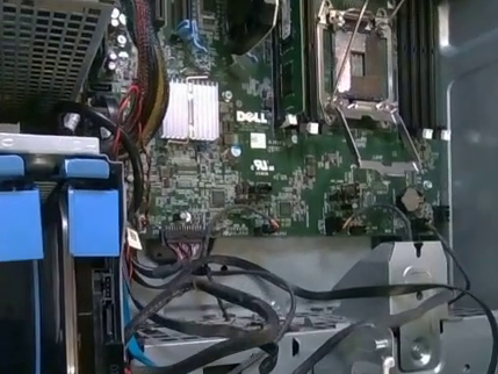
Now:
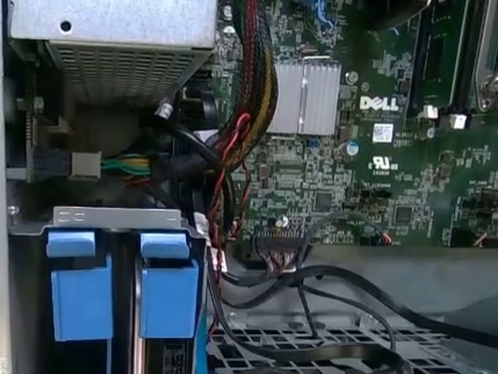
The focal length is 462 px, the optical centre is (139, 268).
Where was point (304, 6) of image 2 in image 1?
[182, 38]
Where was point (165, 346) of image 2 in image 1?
[93, 270]
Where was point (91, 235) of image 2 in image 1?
[19, 158]
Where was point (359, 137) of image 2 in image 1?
[240, 144]
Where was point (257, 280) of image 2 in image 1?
[169, 270]
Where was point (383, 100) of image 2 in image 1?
[254, 114]
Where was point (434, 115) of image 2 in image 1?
[294, 122]
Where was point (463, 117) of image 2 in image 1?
[316, 125]
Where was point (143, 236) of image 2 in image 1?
[66, 161]
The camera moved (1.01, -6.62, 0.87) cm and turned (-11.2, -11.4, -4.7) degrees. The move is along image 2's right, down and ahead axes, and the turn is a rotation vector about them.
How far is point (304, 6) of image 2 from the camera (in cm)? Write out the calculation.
Match in image 1: (182, 38)
Lens distortion: small
Corrected for the turn = (182, 38) rotated by (11.2, 11.4, 4.7) degrees = (317, -94)
Parallax in y = -94 - 6 = -100 px
Pixels from centre = -94 - 268 = -362 px
Depth = (focal length * move down - pixels from centre * move ahead) / parallax = (462 * (-6.62) - (-362) * 0.87) / (-100) = (-3058.44 - (-314.94)) / (-100) = -2743.5 / (-100) = 27.4 cm
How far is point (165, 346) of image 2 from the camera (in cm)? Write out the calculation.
Match in image 1: (93, 270)
Lens distortion: small
Corrected for the turn = (93, 270) rotated by (11.2, 11.4, 4.7) degrees = (189, 178)
Parallax in y = 178 - 346 = -168 px
Pixels from centre = 178 - 268 = -90 px
Depth = (focal length * move down - pixels from centre * move ahead) / parallax = (462 * (-6.62) - (-90) * 0.87) / (-168) = (-3058.44 - (-78.3)) / (-168) = -2980.14 / (-168) = 17.7 cm
